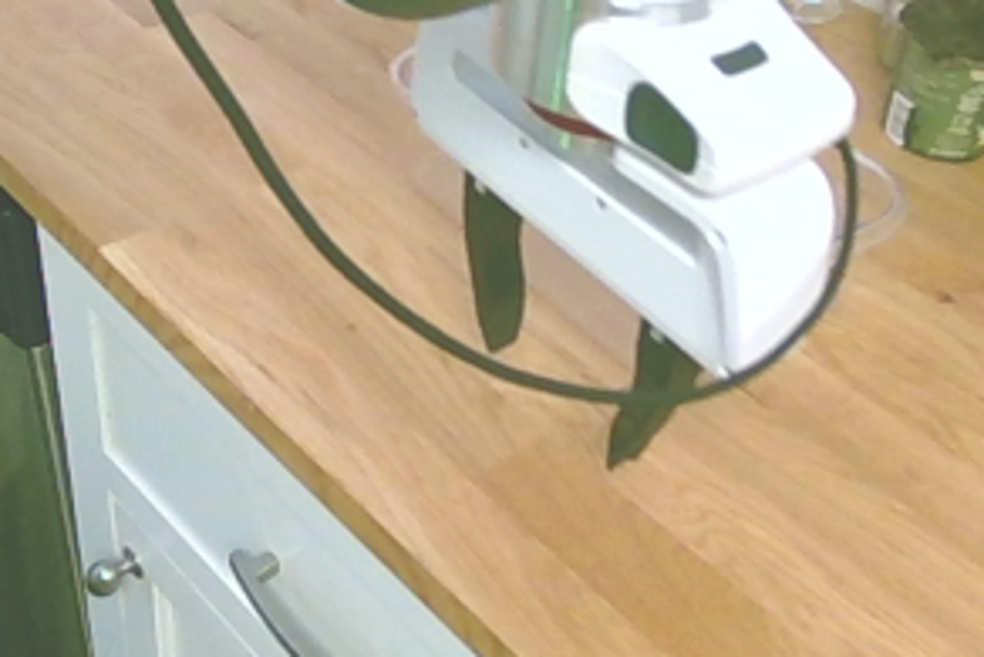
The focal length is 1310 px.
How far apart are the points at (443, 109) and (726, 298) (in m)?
0.17
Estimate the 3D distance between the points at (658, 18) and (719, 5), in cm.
2.4
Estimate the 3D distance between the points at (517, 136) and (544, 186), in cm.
2.3
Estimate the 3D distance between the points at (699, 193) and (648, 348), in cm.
9.6
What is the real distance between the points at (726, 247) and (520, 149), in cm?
11.5
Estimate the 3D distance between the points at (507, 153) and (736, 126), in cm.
13.4
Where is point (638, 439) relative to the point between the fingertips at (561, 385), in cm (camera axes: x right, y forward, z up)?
3.1, -3.3, -2.0
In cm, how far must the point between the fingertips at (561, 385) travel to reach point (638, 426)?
5.5
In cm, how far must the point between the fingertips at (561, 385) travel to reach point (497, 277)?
5.7
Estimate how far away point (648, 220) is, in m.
0.47
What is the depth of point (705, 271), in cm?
45.4
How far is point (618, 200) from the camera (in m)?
0.48
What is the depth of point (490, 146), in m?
0.54
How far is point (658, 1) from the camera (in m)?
0.42
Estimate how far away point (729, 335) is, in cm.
45.3
